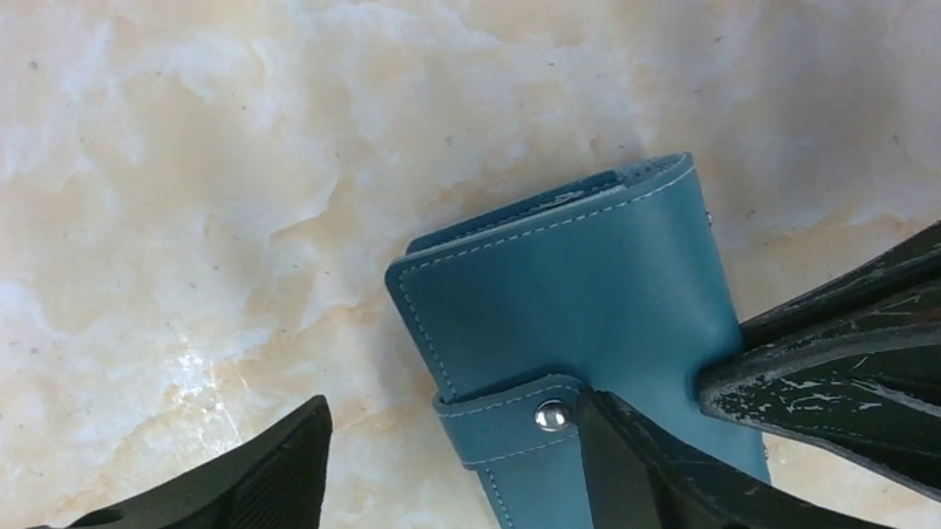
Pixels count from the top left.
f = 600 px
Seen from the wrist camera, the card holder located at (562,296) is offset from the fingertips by 0.9 inches right.
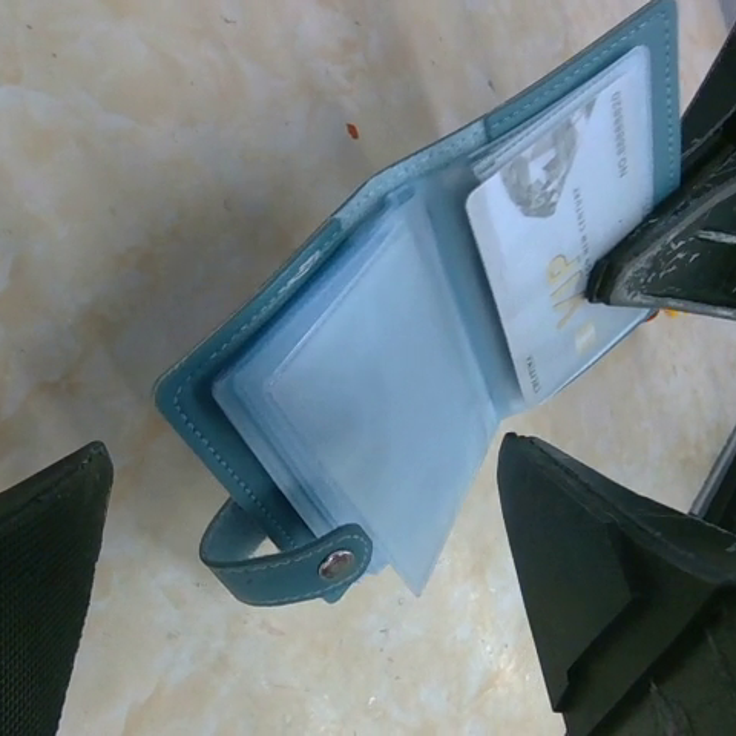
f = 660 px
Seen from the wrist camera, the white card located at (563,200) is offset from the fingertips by 2.5 inches right.
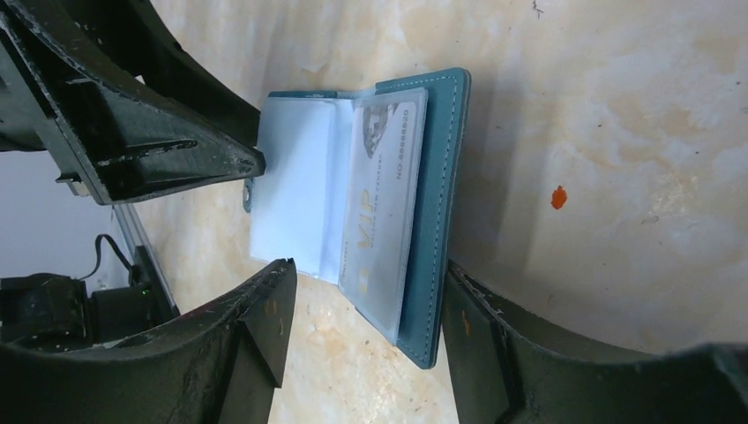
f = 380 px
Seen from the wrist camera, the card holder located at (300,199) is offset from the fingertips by 1.4 inches left.
